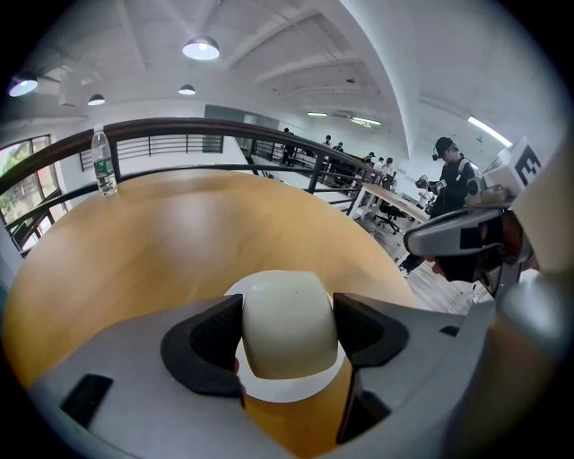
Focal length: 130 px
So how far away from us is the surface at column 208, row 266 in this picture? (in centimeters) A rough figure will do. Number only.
18
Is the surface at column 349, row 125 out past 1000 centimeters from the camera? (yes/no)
no
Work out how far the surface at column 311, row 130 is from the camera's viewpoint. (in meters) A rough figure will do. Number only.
5.66
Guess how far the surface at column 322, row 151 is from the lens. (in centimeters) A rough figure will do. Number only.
101
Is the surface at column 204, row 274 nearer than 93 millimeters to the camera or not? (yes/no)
no
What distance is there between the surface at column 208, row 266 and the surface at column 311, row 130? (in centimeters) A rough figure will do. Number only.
739
